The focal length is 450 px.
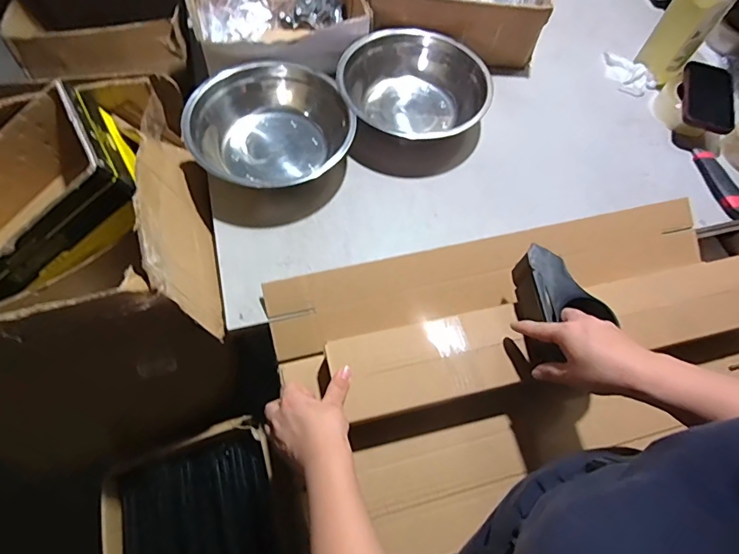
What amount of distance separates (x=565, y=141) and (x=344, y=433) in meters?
0.642

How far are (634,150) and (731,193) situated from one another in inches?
6.51

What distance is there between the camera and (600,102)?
33.51 inches

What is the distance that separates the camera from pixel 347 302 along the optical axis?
62.2 cm

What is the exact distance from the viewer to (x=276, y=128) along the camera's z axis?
0.770 metres

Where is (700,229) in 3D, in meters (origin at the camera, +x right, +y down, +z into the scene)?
(0.536, -0.076, 0.727)

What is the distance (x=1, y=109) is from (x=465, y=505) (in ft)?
2.672

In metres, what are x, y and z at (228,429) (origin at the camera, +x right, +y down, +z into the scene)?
(-0.229, 0.247, 0.727)

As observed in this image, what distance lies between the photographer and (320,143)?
0.758m

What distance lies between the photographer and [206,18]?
821mm

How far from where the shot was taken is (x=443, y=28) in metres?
0.802

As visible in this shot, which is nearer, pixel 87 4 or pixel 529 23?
pixel 529 23

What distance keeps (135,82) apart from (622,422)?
834mm

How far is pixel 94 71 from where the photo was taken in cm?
93.1

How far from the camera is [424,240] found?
68.0cm

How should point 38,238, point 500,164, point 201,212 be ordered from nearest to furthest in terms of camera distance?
point 38,238
point 201,212
point 500,164

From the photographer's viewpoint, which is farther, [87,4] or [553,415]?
[87,4]

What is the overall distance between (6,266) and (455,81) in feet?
2.424

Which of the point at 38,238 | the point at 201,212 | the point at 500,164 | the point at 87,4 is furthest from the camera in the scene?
the point at 87,4

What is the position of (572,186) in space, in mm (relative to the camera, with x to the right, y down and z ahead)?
(344, -154, 762)

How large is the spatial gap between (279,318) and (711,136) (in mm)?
812

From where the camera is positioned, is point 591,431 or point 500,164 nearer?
point 591,431

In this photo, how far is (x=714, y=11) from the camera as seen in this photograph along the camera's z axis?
76.5 centimetres
